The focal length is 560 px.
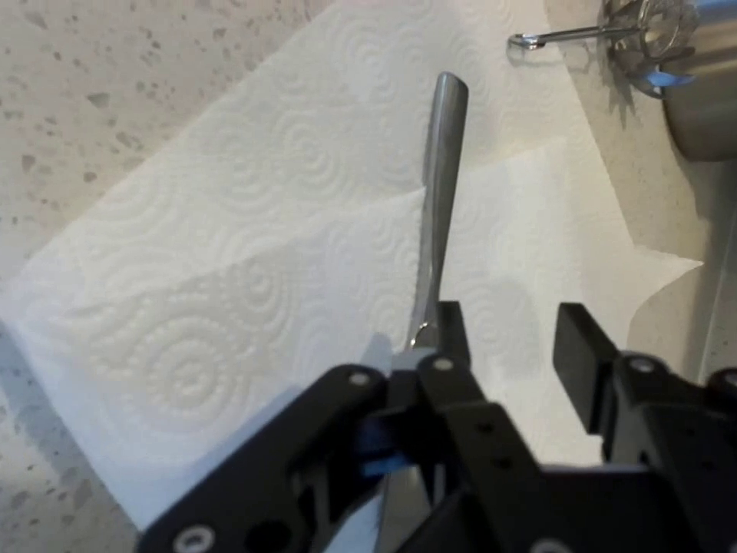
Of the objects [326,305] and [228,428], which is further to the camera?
[326,305]

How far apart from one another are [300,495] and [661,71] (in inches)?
14.55

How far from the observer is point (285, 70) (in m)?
0.190

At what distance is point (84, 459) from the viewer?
0.152m

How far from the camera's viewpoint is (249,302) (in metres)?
0.174

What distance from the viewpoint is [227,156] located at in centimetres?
17.4

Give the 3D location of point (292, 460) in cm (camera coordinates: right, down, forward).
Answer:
(-1.3, 3.1, 9.5)

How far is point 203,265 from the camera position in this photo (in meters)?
0.165

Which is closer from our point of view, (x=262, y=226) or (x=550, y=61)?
(x=262, y=226)

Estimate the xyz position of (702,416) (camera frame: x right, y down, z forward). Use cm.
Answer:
(6.0, 2.5, 9.6)

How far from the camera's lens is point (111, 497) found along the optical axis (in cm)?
15.7

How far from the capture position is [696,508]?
0.074 metres

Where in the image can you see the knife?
(442, 169)

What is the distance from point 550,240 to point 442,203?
0.328 feet

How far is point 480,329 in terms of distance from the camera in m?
0.253

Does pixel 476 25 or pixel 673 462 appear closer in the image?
pixel 673 462

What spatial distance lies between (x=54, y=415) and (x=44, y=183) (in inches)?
2.27

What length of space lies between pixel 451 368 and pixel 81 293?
9.4 centimetres
